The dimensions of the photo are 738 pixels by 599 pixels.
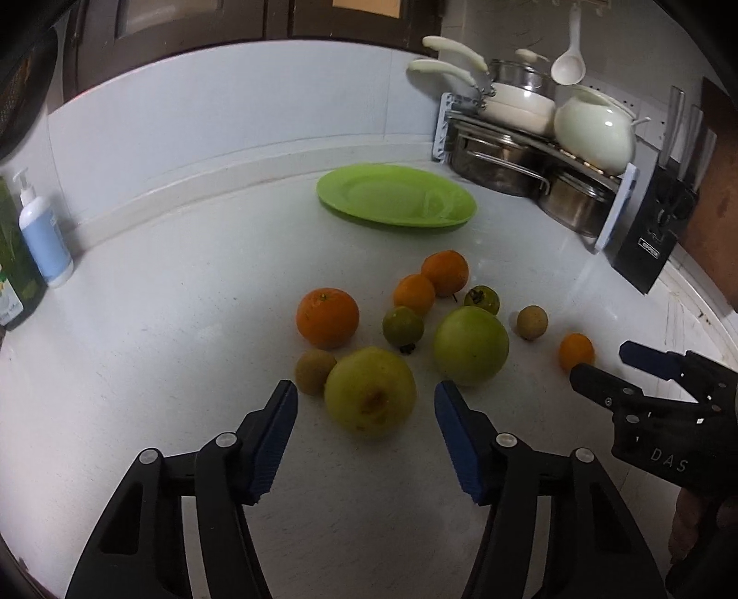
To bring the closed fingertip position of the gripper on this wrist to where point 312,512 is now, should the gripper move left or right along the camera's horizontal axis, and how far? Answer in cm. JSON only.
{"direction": "left", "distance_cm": 2.8}

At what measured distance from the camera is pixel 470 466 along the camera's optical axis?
7.1 centimetres

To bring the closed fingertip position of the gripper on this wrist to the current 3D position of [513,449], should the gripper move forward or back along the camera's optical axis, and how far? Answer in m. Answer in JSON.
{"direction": "back", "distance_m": 0.062}

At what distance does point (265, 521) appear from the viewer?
0.361 feet

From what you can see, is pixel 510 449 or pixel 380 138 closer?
pixel 510 449

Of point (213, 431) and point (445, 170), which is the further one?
point (445, 170)

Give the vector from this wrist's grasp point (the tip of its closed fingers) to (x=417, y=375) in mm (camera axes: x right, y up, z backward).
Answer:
(34, -7, -52)

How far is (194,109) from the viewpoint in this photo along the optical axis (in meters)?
0.27

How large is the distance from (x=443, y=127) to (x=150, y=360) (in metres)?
0.62

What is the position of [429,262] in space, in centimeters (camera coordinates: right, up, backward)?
(5.1, 4.1, -22.5)

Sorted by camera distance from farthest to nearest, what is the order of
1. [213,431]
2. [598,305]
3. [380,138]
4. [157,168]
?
[380,138], [157,168], [598,305], [213,431]

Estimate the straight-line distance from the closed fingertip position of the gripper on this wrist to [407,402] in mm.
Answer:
22

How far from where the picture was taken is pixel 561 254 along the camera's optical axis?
32.4cm

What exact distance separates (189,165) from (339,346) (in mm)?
373

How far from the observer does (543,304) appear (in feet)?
0.80

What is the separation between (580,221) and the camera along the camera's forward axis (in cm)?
37.8

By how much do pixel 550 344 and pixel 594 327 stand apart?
8.4cm

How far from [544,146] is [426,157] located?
27.2 cm

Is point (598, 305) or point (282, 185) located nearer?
point (598, 305)

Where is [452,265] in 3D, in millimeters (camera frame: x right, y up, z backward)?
(69, 38, -218)

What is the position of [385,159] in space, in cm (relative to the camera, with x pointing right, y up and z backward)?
(3.8, 30.3, -49.9)

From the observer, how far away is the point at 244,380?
6.65 inches

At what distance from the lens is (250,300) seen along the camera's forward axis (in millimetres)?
220

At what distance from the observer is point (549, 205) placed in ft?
1.35

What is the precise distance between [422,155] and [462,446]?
1.980 feet

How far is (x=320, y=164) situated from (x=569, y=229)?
461mm

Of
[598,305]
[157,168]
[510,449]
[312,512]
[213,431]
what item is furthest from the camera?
[157,168]
